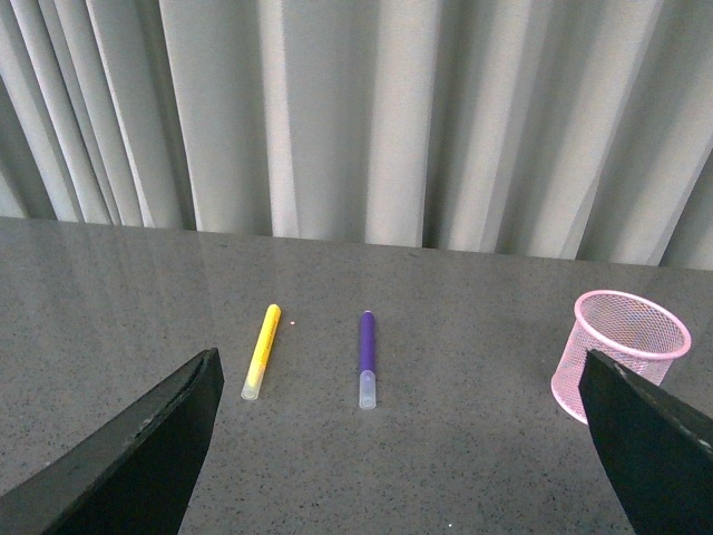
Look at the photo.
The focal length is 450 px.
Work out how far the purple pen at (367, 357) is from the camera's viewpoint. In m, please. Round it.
0.45 m
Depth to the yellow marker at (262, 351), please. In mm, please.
452 mm
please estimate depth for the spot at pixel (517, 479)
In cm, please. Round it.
35 cm
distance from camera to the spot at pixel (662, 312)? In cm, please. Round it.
39 cm
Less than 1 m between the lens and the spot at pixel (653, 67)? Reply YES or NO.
YES
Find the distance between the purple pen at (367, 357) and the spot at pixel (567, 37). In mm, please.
465 mm
